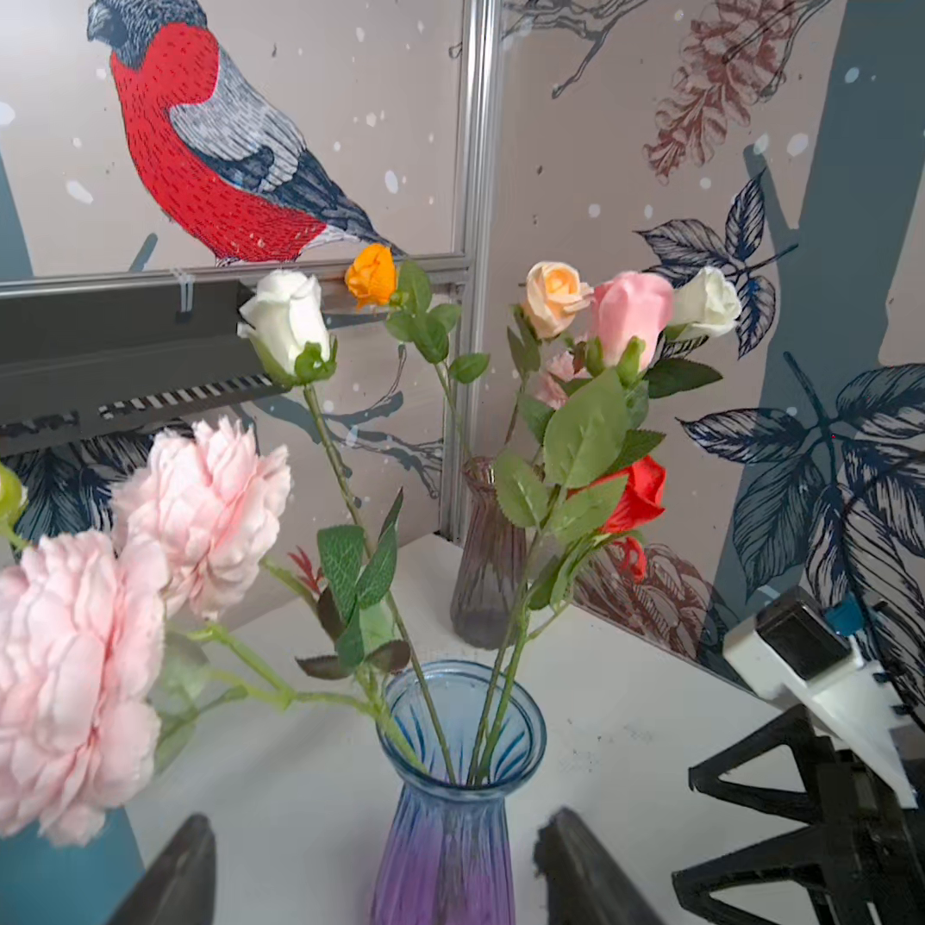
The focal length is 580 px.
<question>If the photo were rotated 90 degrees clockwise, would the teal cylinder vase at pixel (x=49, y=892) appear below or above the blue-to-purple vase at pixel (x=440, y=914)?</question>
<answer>Above</answer>
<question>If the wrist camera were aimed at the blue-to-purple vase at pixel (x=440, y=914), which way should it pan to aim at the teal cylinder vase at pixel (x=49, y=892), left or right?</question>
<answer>Left</answer>
